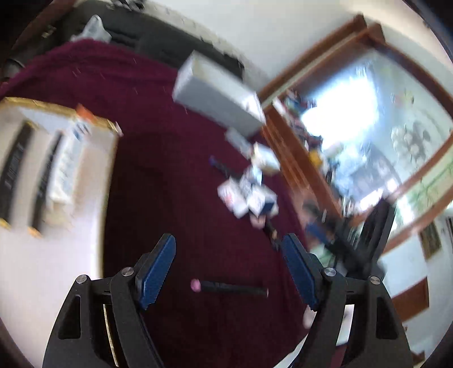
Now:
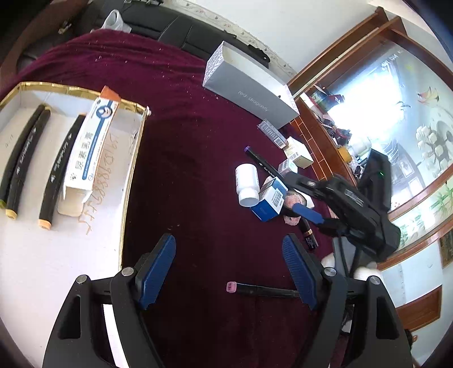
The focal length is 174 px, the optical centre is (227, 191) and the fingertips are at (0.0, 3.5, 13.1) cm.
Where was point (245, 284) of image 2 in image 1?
[210, 282]
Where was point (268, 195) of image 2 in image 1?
[233, 200]
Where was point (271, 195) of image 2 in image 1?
[236, 200]
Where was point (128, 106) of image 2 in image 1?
[101, 125]
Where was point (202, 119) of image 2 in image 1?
[171, 133]
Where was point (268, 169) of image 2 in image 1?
[232, 177]
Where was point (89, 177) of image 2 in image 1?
[69, 190]
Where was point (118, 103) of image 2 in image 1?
[92, 121]
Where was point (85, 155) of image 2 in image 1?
[65, 171]
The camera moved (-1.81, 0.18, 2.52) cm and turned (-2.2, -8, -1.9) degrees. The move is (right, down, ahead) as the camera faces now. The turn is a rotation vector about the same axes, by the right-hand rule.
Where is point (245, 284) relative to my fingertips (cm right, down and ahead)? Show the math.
Match in image 1: (210, 282)
Lens distortion: too large to triangulate
Depth ≈ 17.9 cm
Right of the camera ≈ 2.1 cm
Down from the camera ≈ 10.8 cm
From the fingertips = (right, down, depth) - fingertips = (2.1, 10.8, 17.9) - (0.0, 3.5, 13.1) = (2.1, 7.3, 4.8) cm
Would closing now pinch that exact spot? no
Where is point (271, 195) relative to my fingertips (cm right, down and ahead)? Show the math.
Match in image 1: (236, 200)
Lens distortion: too large to triangulate
Depth ≈ 25.8 cm
Right of the camera ≈ 6.7 cm
Down from the camera ≈ 0.6 cm
From the fingertips = (right, down, depth) - fingertips = (6.7, 0.6, 25.8) - (0.0, 3.5, 13.1) = (6.7, -2.9, 12.7) cm
Would closing now pinch that exact spot? no
